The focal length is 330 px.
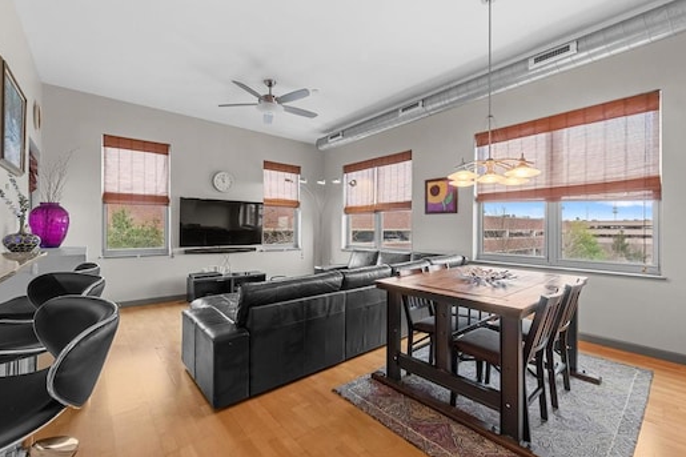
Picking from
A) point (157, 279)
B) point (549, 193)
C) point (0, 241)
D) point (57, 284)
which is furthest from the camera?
point (157, 279)

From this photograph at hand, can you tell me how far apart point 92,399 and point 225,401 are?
40.9 inches

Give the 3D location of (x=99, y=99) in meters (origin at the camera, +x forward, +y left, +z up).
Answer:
(4.56, 3.50, 1.86)

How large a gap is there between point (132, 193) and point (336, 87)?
347cm

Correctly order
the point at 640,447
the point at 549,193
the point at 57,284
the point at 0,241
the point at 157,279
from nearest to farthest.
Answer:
the point at 57,284
the point at 640,447
the point at 0,241
the point at 549,193
the point at 157,279

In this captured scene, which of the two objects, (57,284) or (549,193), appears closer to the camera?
(57,284)

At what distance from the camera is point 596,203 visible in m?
3.63

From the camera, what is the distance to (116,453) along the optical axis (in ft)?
6.27

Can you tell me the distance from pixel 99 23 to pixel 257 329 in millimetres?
3097

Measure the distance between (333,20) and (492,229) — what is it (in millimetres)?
3279

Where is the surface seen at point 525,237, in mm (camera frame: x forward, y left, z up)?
(4207, -2270, -98)

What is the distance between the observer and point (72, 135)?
4386 mm

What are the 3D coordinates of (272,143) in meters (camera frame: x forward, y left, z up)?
(6.48, 1.42, 1.72)

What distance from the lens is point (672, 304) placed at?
312 cm

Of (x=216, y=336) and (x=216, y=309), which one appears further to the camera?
(x=216, y=309)

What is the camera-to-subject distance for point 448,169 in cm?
490

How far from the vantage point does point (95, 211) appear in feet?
15.2

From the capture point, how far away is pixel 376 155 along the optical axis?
240 inches

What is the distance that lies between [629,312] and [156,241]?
6128 millimetres

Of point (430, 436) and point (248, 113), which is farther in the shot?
point (248, 113)

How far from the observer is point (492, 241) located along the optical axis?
455 centimetres

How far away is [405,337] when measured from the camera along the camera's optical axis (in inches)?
150

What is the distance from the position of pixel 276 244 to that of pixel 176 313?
8.08 ft
